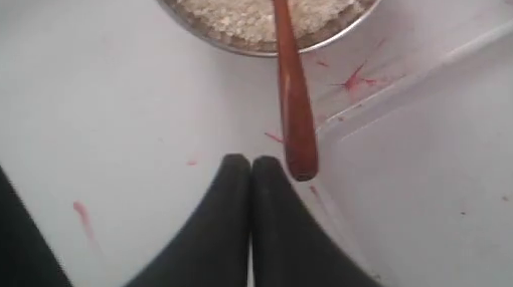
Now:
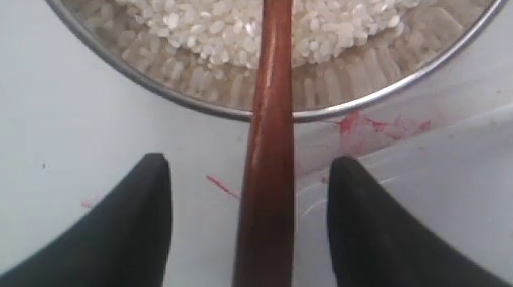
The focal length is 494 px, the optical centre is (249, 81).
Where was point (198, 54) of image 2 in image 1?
[243, 38]
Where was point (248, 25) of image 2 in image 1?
[268, 16]
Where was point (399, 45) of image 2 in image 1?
[351, 8]
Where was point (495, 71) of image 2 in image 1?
[438, 32]
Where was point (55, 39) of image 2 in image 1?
[159, 61]
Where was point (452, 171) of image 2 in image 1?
[427, 103]
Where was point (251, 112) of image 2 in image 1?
[276, 53]
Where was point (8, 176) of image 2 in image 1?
[141, 152]
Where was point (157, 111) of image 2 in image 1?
[226, 96]
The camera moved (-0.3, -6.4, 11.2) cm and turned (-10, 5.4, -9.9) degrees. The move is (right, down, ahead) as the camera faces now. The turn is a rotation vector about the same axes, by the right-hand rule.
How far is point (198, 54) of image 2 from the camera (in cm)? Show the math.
In image 1: (243, 38)
Lens distortion: small
Corrected for the turn = (243, 38) rotated by (10, -5.4, 9.9) degrees = (211, -56)
Disparity in y = -56 − 54 = -110 px
Pixels from centre = -56 − 81 = -137 px
Depth = (focal length × move down − pixels from centre × move ahead) ÷ disparity = (494 × (-6.4) − (-137) × 11.2) ÷ (-110) = (-3161.6 − (-1534.4)) ÷ (-110) = -1627.2 ÷ (-110) = 14.8 cm
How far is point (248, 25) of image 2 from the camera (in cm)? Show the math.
In image 1: (268, 16)
Lens distortion: small
Corrected for the turn = (268, 16) rotated by (10, -5.4, 9.9) degrees = (240, -74)
Disparity in y = -74 − 25 = -99 px
Pixels from centre = -74 − 81 = -155 px
Depth = (focal length × move down − pixels from centre × move ahead) ÷ disparity = (494 × (-6.4) − (-155) × 11.2) ÷ (-99) = (-3161.6 − (-1736)) ÷ (-99) = -1425.6 ÷ (-99) = 14.4 cm
